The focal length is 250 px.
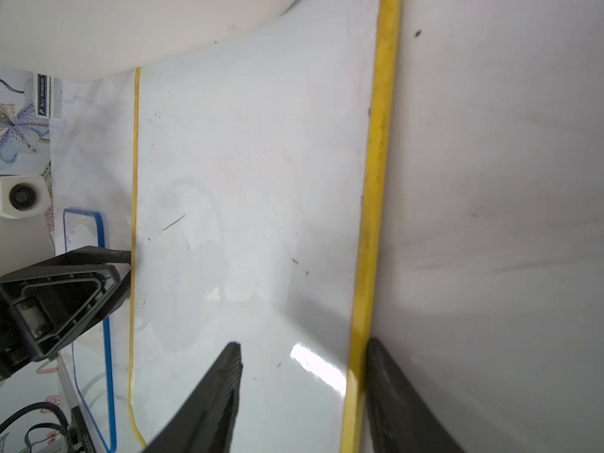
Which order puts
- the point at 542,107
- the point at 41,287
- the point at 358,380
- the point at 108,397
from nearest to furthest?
the point at 542,107 < the point at 358,380 < the point at 41,287 < the point at 108,397

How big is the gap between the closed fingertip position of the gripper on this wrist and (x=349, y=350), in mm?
18

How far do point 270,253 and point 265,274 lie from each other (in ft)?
0.04

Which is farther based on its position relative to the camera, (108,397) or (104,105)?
(108,397)

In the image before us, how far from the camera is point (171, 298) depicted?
182 mm

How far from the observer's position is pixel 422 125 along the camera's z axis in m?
0.08

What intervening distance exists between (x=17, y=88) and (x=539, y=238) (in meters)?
0.78

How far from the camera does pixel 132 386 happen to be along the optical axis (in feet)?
0.81

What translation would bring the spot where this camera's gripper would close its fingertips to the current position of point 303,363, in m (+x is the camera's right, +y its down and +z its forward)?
(0.000, 0.009, 0.018)

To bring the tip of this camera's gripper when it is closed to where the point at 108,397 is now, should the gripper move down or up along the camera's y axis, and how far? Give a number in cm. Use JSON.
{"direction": "down", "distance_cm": 14.3}

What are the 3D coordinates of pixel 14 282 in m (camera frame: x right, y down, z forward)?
(-0.202, 0.037, 0.178)

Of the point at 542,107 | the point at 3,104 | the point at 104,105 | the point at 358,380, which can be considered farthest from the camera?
the point at 3,104

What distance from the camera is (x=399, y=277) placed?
86 millimetres

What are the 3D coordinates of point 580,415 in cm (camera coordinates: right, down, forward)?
(6.7, 4.2, 6.3)

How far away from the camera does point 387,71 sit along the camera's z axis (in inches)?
3.10

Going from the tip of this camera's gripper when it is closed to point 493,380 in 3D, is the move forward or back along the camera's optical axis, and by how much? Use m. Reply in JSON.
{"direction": "back", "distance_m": 0.024}

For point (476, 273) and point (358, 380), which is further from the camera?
point (358, 380)

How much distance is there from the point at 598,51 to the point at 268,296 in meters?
0.13

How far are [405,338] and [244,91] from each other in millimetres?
117

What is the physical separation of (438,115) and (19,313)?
27.2 cm

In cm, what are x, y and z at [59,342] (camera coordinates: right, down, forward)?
(-17.6, 7.8, 18.5)

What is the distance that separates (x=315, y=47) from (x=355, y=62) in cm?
1.9

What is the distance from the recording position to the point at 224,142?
13.0 cm

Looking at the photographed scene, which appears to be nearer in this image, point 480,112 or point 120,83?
point 480,112

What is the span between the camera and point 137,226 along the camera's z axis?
0.21m

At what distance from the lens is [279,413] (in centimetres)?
12.8

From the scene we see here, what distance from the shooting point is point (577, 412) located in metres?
0.06
